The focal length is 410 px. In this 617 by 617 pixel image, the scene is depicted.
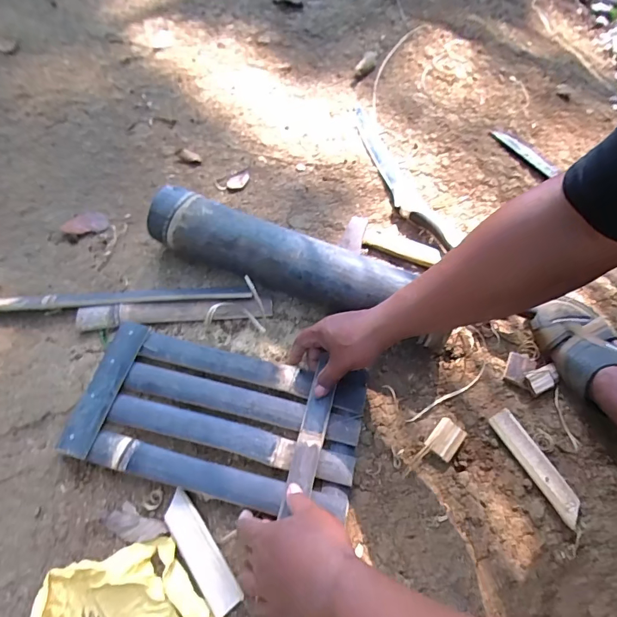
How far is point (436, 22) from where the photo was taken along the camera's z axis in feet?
3.873

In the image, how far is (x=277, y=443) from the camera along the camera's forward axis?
50.2 cm

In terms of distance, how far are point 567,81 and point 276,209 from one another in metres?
0.900

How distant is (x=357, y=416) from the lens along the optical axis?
1.756ft

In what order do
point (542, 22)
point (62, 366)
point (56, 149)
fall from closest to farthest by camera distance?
1. point (62, 366)
2. point (56, 149)
3. point (542, 22)

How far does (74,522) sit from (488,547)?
0.478 meters

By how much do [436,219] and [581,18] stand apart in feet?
4.269

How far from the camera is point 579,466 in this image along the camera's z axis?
0.533 metres

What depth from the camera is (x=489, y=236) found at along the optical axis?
38.3 cm

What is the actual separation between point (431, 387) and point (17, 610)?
0.537m

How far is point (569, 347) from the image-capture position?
58.5 centimetres

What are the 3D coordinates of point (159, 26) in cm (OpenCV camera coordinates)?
(-41.0, -77.7, 112.7)

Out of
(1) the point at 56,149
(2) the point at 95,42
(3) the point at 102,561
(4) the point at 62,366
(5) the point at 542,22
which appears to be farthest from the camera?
(5) the point at 542,22

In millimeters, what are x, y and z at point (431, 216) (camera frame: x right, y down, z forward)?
(227, -169, 754)

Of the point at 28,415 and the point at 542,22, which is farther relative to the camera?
the point at 542,22

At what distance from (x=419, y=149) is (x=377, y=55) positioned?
1.259 ft

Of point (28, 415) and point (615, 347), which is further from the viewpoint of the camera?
point (615, 347)

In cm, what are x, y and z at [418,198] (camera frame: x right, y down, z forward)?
(21.0, -21.0, 78.3)

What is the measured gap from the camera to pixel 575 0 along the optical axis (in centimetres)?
147.2

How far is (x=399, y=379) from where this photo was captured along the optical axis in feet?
1.917

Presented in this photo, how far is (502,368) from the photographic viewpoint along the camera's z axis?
0.603 meters

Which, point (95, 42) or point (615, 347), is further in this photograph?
point (95, 42)

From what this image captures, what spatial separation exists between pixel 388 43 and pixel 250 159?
597mm
